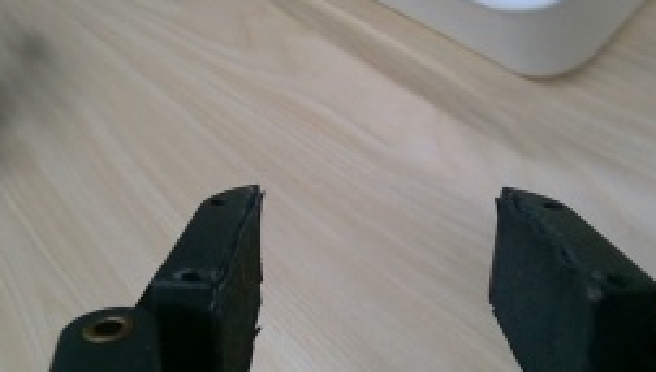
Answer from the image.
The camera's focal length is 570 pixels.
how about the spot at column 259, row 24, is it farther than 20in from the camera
No
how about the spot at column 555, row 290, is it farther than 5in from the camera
No
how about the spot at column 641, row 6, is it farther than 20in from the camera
No
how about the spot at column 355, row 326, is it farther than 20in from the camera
No
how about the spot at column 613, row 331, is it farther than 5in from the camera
No
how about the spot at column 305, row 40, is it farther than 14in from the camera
No
